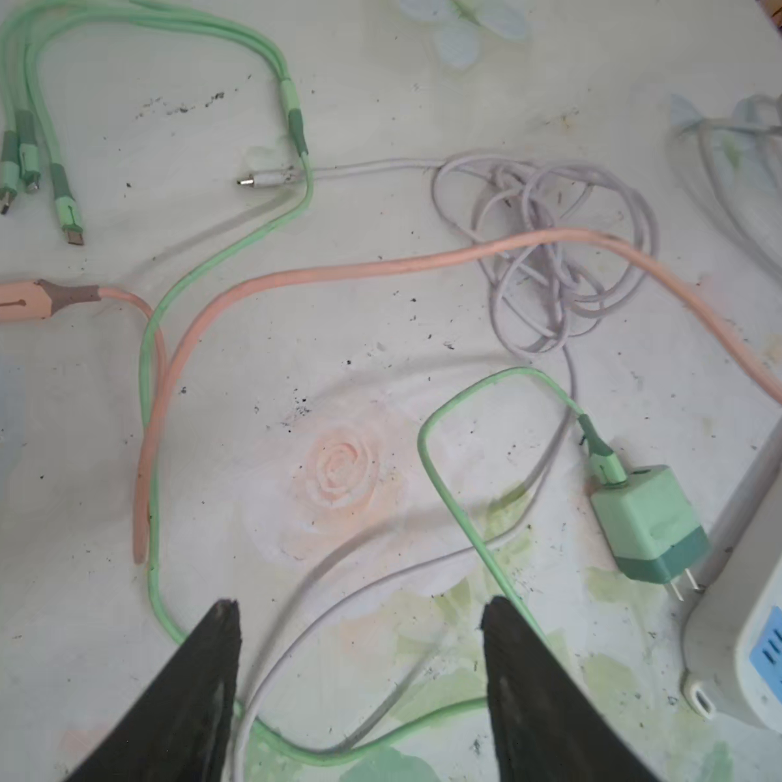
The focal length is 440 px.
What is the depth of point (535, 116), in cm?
30.3
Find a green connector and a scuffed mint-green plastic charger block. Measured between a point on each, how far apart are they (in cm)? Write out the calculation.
Green connector: pixel (68, 210), depth ≈ 19.9 cm
Scuffed mint-green plastic charger block: pixel (655, 533), depth ≈ 21.8 cm
Gap in the image plane ≈ 31.3 cm
Depth gap = 21.8 - 19.9 = 1.9 cm
Distance = sqrt(gap in the image plane^2 + depth gap^2) = sqrt(31.3^2 + 1.9^2) = 31.4 cm
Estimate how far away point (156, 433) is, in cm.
19.3
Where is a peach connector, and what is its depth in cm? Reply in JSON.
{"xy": [29, 300], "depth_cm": 18.8}
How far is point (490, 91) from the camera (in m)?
0.30
